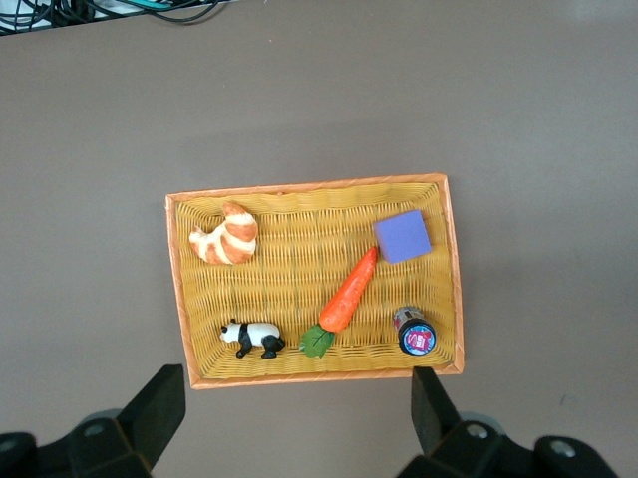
wrist-cam gripper alignment to the croissant ... left: 12.0 centimeters and up: 2.7 centimeters
jaw tips to the basket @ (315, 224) forward along the tool axis ... 44.1 centimeters
vertical aim offset for the basket, gripper frame ... up: 5.3 centimeters
end effector to the croissant axial ... 39.5 centimeters
